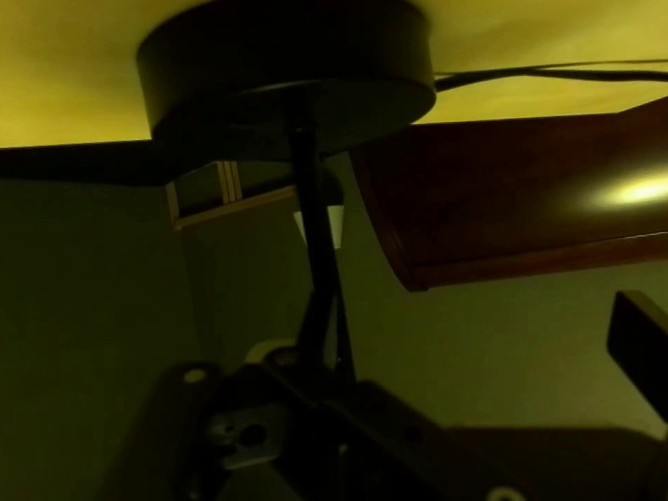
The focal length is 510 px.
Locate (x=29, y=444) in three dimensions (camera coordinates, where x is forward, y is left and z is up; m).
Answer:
(2.340, 1.322, -0.847)

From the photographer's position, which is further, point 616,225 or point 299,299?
point 299,299

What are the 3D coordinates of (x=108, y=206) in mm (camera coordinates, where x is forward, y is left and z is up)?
(2692, 1135, 224)

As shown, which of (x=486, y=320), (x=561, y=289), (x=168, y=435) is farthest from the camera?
(x=486, y=320)

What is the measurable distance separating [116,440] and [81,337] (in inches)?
21.09

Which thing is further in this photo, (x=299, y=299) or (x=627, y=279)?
(x=299, y=299)

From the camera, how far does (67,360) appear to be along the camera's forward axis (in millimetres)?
2481

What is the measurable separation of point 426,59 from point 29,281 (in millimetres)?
2624

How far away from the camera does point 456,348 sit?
6.470 ft

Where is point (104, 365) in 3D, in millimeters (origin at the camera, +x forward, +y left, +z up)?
(2588, 1116, -563)

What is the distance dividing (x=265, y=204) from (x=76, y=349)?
3.684 ft

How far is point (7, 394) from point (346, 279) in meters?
1.530

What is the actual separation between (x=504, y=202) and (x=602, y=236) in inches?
12.27

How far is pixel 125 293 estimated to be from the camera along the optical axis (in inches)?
106.16

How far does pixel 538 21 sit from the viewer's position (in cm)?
22.5

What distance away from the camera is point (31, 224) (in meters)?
2.441

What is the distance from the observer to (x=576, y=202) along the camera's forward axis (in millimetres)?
1497

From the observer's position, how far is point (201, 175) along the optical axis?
2721mm

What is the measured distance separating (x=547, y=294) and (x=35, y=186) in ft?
7.497

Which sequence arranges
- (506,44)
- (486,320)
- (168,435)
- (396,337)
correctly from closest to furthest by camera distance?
1. (168,435)
2. (506,44)
3. (486,320)
4. (396,337)

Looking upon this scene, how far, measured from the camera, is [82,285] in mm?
2561

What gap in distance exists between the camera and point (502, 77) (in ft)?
0.965

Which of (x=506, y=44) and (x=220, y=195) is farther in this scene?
(x=220, y=195)
